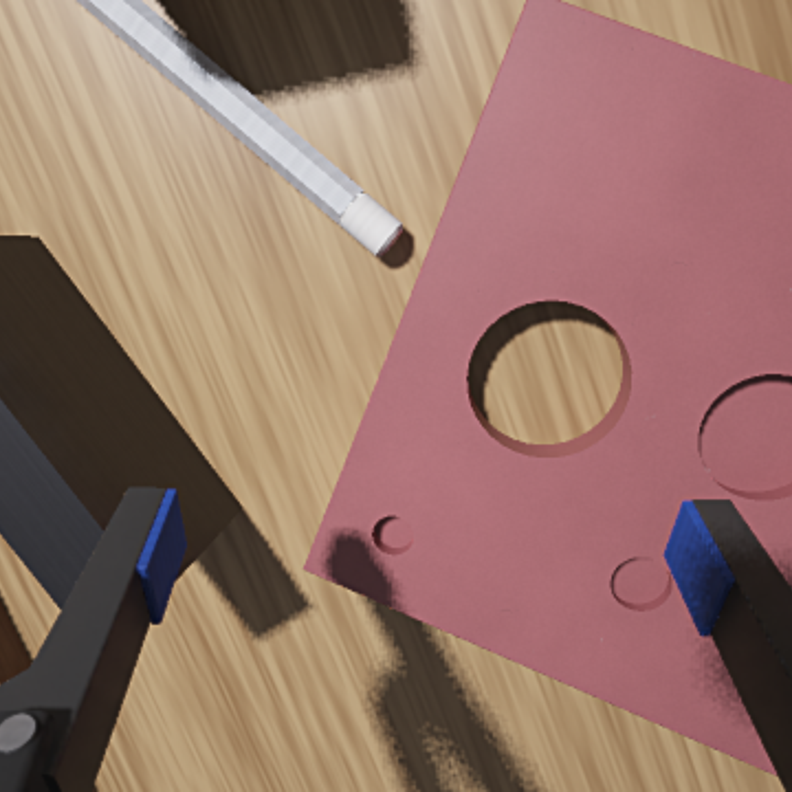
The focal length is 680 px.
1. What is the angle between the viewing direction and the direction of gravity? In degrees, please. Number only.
14
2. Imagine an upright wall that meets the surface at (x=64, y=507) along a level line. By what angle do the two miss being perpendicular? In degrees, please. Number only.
1
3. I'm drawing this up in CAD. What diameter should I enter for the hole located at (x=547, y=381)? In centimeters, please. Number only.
4
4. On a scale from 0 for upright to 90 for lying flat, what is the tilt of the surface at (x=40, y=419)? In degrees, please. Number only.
0
